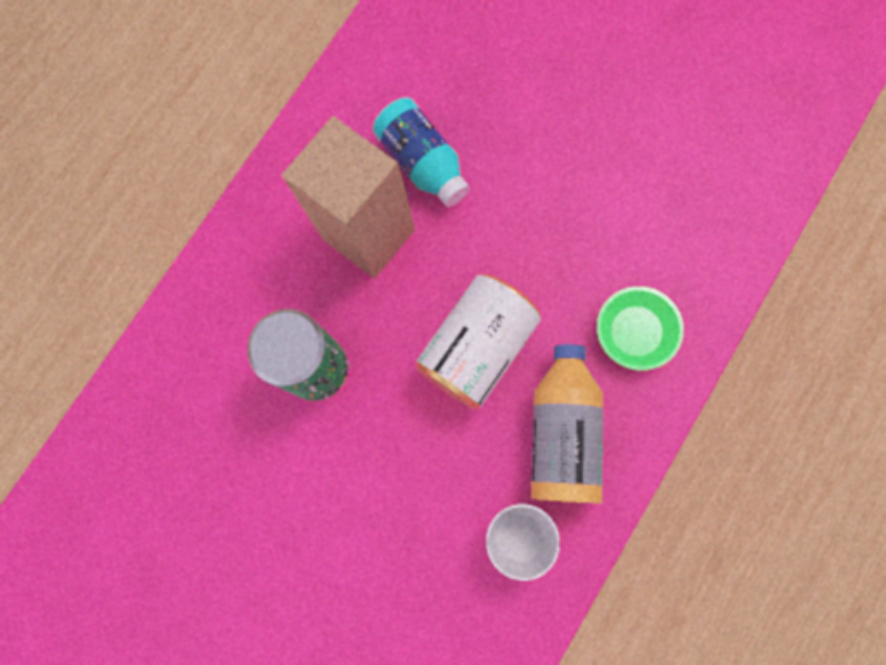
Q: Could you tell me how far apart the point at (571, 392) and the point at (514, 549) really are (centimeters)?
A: around 16 cm
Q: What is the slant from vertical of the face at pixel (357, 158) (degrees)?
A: around 90°
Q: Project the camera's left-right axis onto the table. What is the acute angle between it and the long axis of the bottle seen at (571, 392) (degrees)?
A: around 87°
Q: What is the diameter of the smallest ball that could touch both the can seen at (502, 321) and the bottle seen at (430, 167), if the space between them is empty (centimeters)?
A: around 8 cm
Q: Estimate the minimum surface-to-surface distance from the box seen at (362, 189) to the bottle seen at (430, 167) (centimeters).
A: around 3 cm
